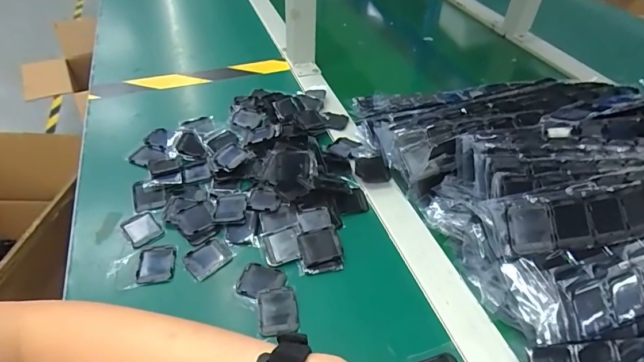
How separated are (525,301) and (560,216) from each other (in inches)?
2.94

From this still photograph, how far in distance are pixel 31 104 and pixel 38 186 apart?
1.586m

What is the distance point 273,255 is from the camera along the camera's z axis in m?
0.374

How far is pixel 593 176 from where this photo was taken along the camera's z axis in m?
0.345

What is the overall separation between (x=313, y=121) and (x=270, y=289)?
0.244m

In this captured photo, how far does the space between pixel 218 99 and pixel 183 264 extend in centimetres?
27.6

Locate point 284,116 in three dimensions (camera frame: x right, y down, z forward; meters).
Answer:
(-0.050, -0.085, 0.529)

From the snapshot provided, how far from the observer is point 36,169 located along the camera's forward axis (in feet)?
2.416

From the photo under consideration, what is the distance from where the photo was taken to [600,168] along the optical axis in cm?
35.1

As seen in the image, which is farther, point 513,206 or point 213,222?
point 213,222

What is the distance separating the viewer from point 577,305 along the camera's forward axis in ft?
0.962

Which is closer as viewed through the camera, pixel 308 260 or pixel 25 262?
pixel 308 260

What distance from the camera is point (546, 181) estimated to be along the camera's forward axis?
340 mm

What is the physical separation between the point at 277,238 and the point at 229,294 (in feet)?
0.220

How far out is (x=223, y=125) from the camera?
0.511 m

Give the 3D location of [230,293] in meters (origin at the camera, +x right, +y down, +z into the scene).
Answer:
(-0.080, 0.100, 0.351)

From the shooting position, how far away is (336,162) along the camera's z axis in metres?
0.466

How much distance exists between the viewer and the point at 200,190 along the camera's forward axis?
0.438 meters

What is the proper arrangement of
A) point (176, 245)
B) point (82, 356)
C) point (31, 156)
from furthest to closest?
1. point (31, 156)
2. point (176, 245)
3. point (82, 356)

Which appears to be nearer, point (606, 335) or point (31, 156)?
point (606, 335)

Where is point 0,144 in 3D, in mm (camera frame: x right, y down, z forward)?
(-560, -64, 691)

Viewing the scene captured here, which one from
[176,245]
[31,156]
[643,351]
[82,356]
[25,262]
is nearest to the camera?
[82,356]

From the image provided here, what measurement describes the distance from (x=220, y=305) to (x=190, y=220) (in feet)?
0.328
